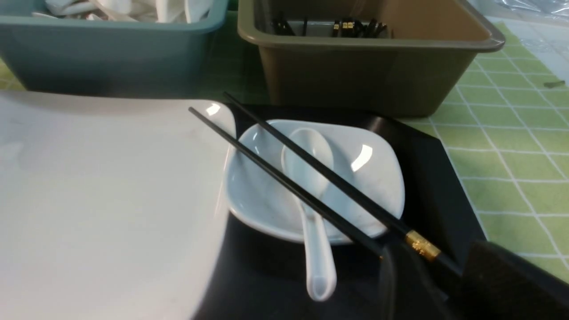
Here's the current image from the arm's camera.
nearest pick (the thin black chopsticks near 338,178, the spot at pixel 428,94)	the thin black chopsticks near 338,178
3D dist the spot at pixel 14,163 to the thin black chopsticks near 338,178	25.9cm
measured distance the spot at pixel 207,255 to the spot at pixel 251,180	7.3cm
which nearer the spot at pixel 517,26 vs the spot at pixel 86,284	the spot at pixel 86,284
